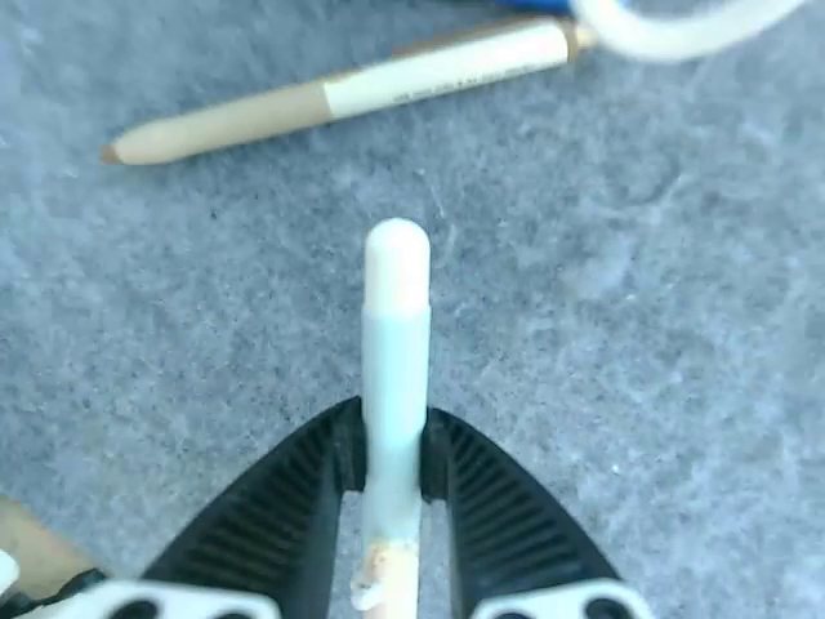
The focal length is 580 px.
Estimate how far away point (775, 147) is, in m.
0.158
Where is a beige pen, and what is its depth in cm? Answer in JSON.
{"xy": [511, 48], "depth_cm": 15.1}
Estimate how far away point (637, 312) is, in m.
0.166
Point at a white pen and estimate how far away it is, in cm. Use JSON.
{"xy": [396, 254], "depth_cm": 10.7}
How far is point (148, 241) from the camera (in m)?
0.173
